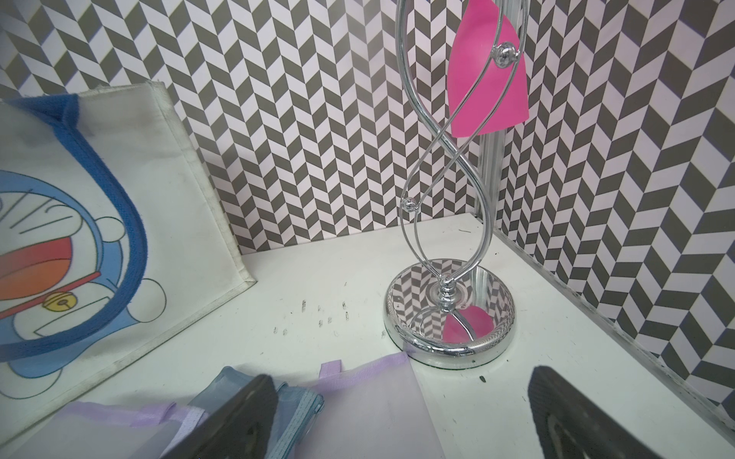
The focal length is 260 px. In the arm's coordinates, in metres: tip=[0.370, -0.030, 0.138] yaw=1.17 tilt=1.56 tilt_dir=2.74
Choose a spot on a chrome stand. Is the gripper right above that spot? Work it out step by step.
Chrome stand: pixel (449, 318)
Going straight down, the gripper lands: below the image
Offset right in the image ≈ 0.056 m
Offset up in the image ≈ 0.142 m
Image right, in the arm's axes = (cos(yaw), sin(yaw)) = (cos(1.17), sin(1.17)) = (0.390, 0.921)
Image up, in the arm's axes = (-sin(yaw), cos(yaw)) = (-0.921, 0.390)
Move = offset right * image right + offset up * image up = 0.056 * (0.390, 0.921) + 0.142 * (-0.921, 0.390) = (-0.109, 0.107) m
New position = tip + move = (0.370, -0.030) + (-0.109, 0.107) = (0.261, 0.077) m
Length of the move = sqrt((-0.109)^2 + 0.107^2) = 0.153 m
Lined up (within 0.02 m)? 0.153 >= 0.02, so no
